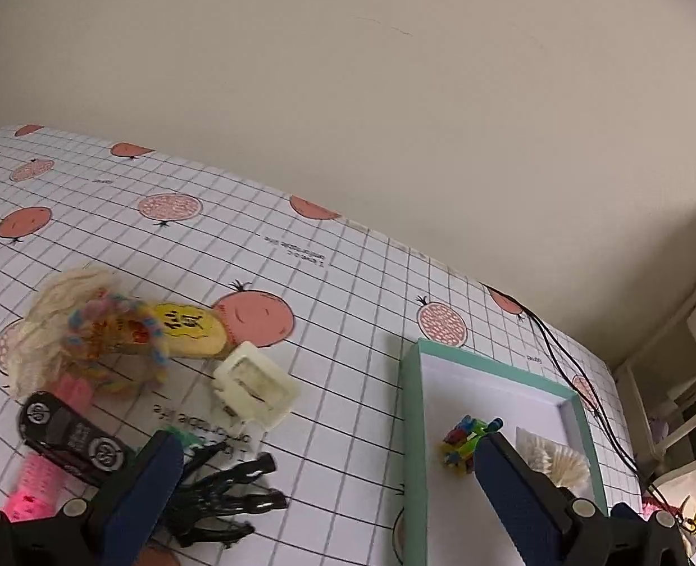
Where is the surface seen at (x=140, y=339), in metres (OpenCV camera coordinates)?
(-0.122, 0.030, 0.175)

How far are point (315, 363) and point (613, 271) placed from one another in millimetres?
506

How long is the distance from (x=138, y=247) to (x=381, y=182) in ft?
1.021

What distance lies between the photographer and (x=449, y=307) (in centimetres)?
38.8

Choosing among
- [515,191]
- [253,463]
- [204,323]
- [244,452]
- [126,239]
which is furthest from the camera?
[515,191]

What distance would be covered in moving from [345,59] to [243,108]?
15.4 centimetres

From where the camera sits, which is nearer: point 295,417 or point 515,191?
point 295,417

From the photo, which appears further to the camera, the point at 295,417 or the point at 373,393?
the point at 373,393

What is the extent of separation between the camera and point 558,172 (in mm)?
397

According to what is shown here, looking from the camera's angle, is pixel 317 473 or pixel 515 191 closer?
pixel 317 473

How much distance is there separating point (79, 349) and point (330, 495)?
0.177 metres

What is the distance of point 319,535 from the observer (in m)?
0.164

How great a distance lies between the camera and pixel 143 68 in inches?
15.62

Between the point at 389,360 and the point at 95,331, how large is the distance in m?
0.230

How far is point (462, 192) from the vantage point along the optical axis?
1.455 ft

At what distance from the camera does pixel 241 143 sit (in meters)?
0.444

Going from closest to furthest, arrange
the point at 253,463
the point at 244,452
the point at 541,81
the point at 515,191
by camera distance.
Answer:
the point at 253,463 < the point at 244,452 < the point at 541,81 < the point at 515,191

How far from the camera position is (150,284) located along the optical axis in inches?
10.07

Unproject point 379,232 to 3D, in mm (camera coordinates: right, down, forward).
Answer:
(45, -71, 485)

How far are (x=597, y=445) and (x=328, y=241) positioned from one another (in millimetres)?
426

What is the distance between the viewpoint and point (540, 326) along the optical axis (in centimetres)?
43.9

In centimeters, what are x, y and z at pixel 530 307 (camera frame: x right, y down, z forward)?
(30.1, 3.0, 51.3)

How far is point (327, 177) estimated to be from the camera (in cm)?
45.7
